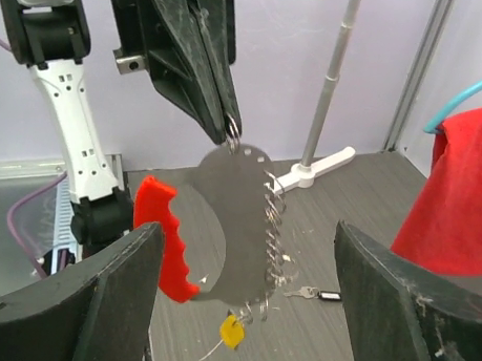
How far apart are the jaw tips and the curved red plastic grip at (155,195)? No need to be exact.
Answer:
0.11 meters
